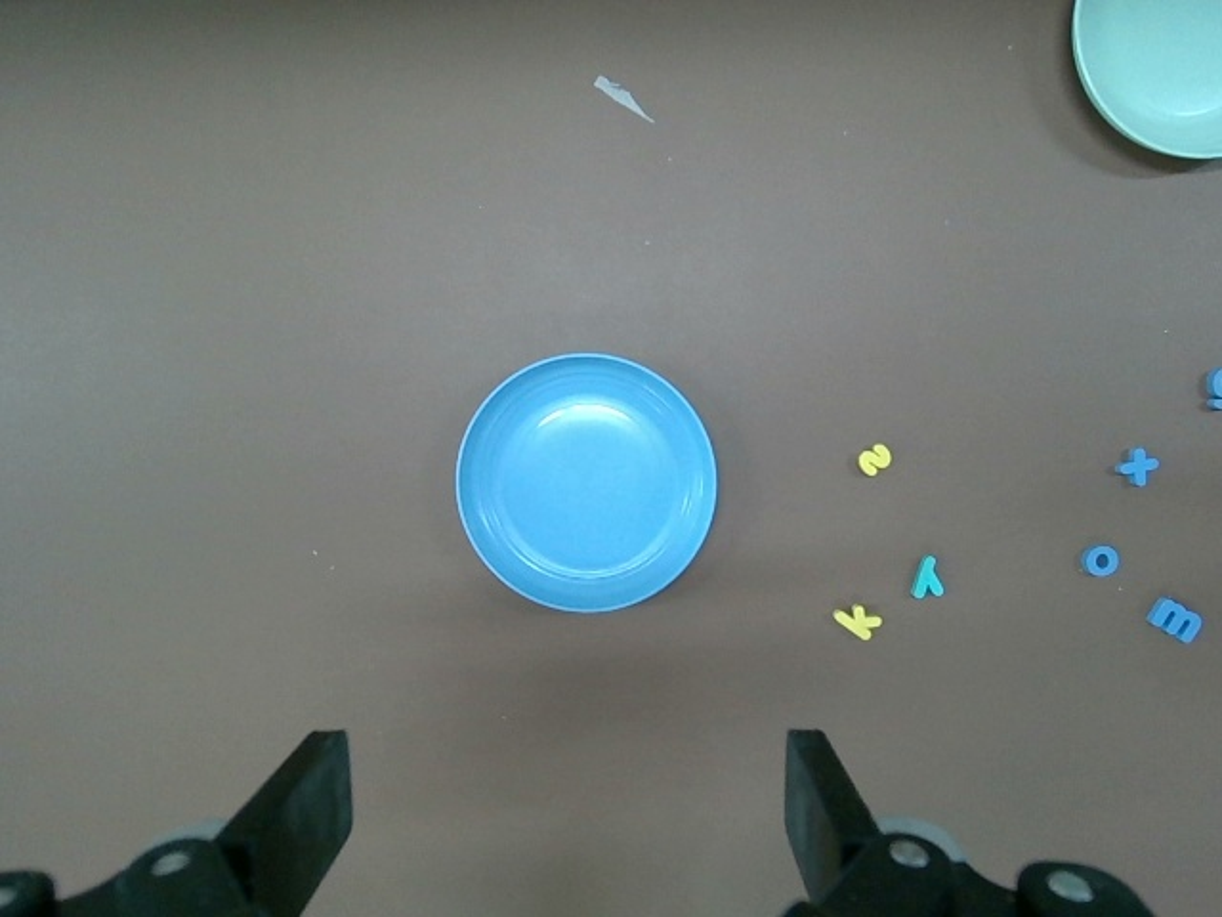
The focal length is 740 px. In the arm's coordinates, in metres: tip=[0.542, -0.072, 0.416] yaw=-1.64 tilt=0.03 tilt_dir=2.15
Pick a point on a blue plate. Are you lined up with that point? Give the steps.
Blue plate: pixel (587, 469)
Going straight down, the gripper lands at: (618, 488)
Error right in the image: about -0.024 m
Error up in the image: about 0.015 m
Image right, in the arm's axes = (cos(yaw), sin(yaw)) = (cos(-1.64), sin(-1.64)) = (-0.069, -0.998)
Image up, in the arm's axes = (-sin(yaw), cos(yaw)) = (0.998, -0.069)
Move = error right * image right + error up * image up = -0.024 * (-0.069, -0.998) + 0.015 * (0.998, -0.069) = (0.017, 0.023) m
New position = tip + move = (0.542, -0.072) + (0.017, 0.023) = (0.559, -0.049) m
Distance to move = sqrt(0.017^2 + 0.023^2) = 0.029 m
Lined up (within 0.02 m)? 0.029 >= 0.02, so no
